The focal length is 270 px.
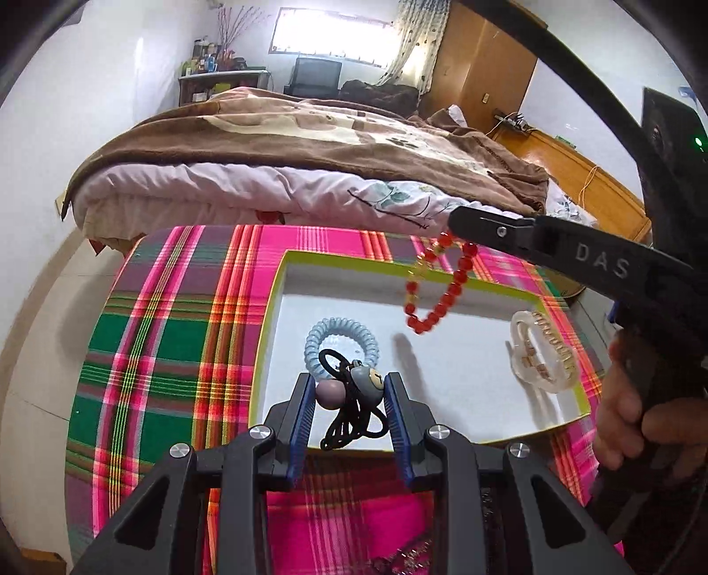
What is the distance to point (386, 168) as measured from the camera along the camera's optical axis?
61.7cm

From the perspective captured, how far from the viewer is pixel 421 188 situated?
0.586 metres

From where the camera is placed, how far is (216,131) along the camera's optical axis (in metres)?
0.560

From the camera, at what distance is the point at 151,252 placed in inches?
8.72

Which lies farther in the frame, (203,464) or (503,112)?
(503,112)

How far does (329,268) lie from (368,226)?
0.358 metres

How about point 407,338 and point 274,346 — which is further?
point 407,338

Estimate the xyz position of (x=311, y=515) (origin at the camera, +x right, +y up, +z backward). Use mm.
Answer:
(-23, -117, -121)

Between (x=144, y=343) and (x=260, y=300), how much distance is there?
104 mm

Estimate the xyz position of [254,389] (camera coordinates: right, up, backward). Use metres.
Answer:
(-0.052, -0.043, -0.136)

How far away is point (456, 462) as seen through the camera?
62mm

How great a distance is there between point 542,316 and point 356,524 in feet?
0.755

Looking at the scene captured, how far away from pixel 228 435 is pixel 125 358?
0.103 meters

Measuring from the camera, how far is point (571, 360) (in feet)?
0.590

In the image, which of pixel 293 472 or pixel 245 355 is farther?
pixel 245 355

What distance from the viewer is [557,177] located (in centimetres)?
117.2

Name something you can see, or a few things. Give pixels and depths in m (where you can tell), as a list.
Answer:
- brown blanket [288,141]: 0.626 m
- light blue coil hair tie [314,340]
- grey bear charm [367,380]: 0.119 m

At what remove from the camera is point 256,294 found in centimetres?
21.9
